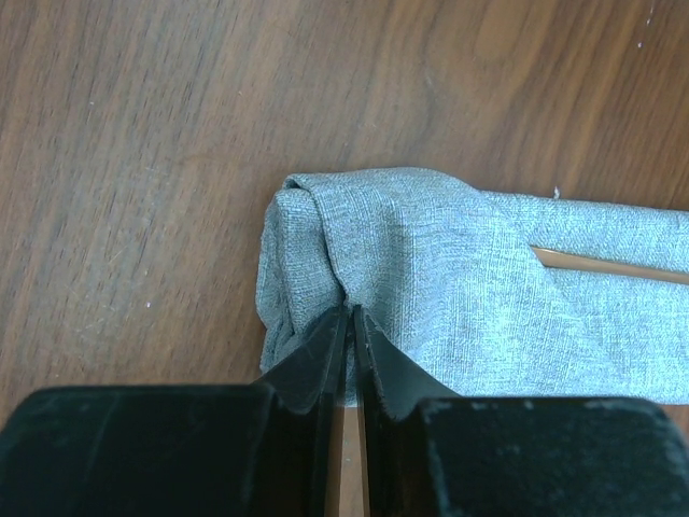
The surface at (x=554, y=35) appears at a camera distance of 16.7 cm.
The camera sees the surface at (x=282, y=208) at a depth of 13.1 cm.
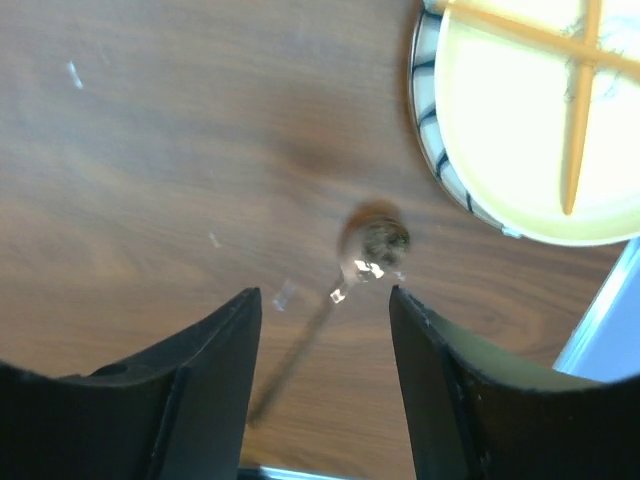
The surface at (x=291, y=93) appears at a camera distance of 22.6 cm.
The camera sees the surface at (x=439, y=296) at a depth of 28.4 cm.
